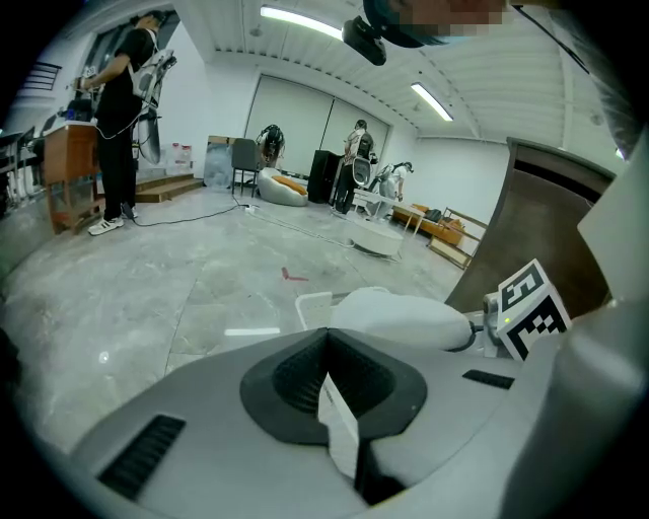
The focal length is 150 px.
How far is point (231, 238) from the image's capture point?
825 mm

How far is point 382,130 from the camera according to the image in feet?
10.792

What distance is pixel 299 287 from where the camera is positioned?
648 mm

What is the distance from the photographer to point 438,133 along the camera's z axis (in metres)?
3.075

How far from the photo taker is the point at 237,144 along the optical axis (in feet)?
6.845

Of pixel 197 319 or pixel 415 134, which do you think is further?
pixel 415 134

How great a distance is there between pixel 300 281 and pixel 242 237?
492 mm

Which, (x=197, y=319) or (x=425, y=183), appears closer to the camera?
(x=197, y=319)

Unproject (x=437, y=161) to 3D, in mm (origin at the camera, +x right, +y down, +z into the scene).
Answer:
(3148, -2641, 3356)

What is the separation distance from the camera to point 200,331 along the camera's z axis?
34.4cm

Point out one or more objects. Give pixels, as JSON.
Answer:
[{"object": "towel", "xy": [401, 316]}]

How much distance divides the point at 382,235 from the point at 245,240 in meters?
0.934

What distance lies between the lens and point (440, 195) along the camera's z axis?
3.388 meters

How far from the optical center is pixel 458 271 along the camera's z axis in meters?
1.662

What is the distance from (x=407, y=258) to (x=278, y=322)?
52.45 inches

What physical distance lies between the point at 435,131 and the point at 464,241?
331.5 centimetres

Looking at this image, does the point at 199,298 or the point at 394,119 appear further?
the point at 394,119

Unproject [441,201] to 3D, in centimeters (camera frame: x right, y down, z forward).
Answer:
(305.8, -143.0, 336.8)
